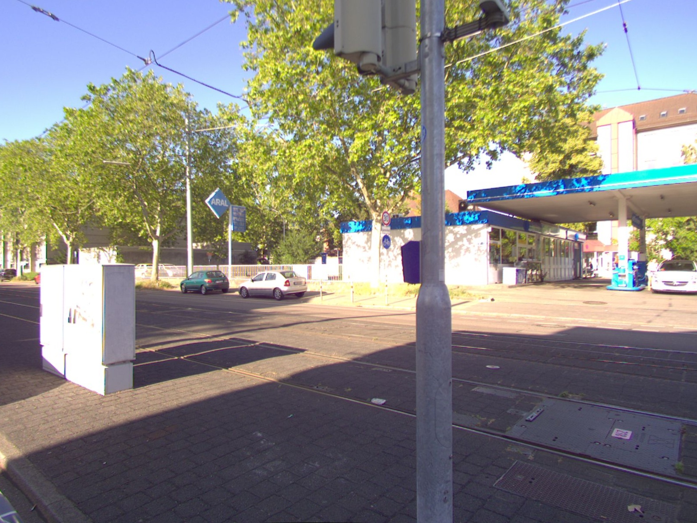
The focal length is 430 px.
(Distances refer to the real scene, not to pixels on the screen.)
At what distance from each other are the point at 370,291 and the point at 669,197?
52.0 feet

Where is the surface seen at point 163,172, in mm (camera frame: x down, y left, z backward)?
(-6279, 13442, -30548)

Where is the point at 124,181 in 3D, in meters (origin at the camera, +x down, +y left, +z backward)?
(-6.46, 18.65, -34.96)

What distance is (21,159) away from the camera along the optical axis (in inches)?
1462

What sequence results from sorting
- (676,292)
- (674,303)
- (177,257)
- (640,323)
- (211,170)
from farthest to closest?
(177,257) > (211,170) > (676,292) > (674,303) > (640,323)

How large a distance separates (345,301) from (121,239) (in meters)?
60.7

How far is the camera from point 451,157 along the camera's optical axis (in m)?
1.95

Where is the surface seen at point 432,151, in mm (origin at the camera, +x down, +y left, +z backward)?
(-459, -359, -1903)

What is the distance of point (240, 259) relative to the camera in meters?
56.3

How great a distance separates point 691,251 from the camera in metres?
41.9

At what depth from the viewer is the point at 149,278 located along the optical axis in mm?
37157

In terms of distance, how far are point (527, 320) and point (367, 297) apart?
8747 millimetres

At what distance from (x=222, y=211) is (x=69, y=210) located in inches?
733

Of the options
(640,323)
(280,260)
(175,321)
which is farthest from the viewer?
(280,260)

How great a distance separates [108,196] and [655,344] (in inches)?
1430

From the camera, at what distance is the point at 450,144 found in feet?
6.26

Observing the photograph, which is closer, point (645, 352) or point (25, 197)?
point (645, 352)

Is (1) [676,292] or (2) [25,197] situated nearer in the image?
(1) [676,292]

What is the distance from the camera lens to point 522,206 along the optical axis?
25706mm

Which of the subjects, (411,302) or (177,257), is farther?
(177,257)

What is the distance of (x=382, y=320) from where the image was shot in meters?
11.7

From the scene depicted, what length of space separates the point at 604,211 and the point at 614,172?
28313mm

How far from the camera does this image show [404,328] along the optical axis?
9.76 metres
